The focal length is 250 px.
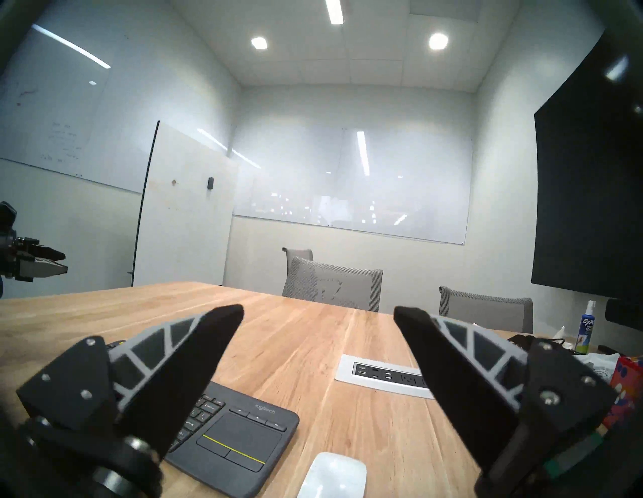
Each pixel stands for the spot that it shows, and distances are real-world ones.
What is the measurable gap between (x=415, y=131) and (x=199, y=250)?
275.9 centimetres

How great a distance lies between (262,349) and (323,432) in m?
0.26

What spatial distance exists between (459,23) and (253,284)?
3500mm

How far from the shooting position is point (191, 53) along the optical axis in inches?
88.76

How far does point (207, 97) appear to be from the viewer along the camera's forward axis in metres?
2.63

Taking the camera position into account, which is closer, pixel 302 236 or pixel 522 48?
pixel 522 48

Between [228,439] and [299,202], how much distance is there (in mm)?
2869

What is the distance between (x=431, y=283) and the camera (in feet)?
8.45

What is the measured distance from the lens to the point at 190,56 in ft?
7.38

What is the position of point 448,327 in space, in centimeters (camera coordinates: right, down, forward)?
(4.6, 3.0, 8.1)

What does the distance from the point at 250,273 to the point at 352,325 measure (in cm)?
251.6

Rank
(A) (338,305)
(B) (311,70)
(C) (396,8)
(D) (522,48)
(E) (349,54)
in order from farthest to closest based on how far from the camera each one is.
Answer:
(B) (311,70), (E) (349,54), (C) (396,8), (D) (522,48), (A) (338,305)

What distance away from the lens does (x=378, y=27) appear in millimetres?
2002

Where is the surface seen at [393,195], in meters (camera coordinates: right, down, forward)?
(0.857, -0.545, 2.735)

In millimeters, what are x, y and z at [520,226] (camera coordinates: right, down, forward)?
(1372, -112, 1489)

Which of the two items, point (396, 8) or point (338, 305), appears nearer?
point (338, 305)

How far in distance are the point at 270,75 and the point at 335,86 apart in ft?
2.80

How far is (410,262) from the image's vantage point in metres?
2.64

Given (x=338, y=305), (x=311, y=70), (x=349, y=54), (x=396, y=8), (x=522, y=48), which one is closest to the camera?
(x=338, y=305)

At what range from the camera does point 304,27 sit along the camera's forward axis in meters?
2.14

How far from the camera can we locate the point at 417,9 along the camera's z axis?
1.70 m

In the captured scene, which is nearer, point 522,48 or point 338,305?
point 338,305

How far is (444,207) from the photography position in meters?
2.59
